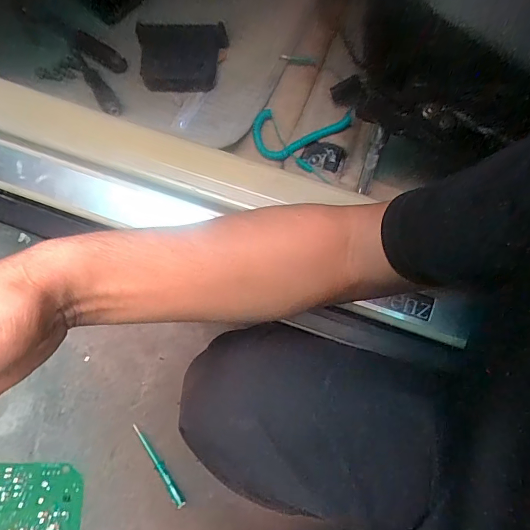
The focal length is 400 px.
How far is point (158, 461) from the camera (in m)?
0.66
